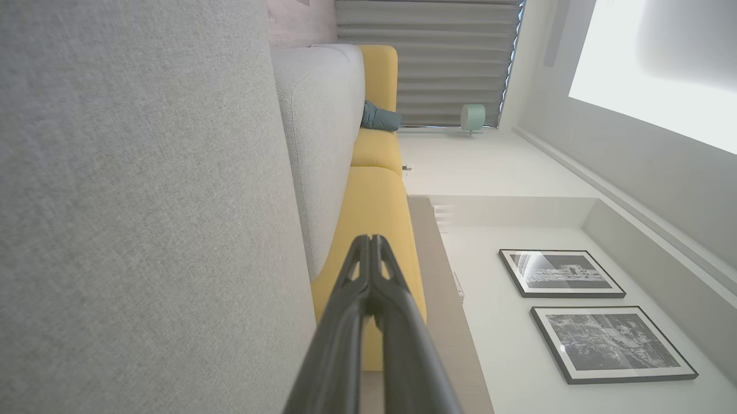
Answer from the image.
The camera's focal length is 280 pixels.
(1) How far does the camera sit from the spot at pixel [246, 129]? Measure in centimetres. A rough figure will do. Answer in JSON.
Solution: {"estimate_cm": 27}
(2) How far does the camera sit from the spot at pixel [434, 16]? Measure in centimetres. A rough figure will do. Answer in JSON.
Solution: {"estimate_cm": 311}
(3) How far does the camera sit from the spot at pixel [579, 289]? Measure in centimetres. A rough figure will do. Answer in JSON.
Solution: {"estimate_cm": 162}
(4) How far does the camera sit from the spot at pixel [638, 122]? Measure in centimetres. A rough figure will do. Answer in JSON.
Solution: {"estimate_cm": 201}
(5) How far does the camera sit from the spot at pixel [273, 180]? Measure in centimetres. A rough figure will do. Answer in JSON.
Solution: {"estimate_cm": 34}
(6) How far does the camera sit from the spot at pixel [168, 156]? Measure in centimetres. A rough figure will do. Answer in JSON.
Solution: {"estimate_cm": 17}
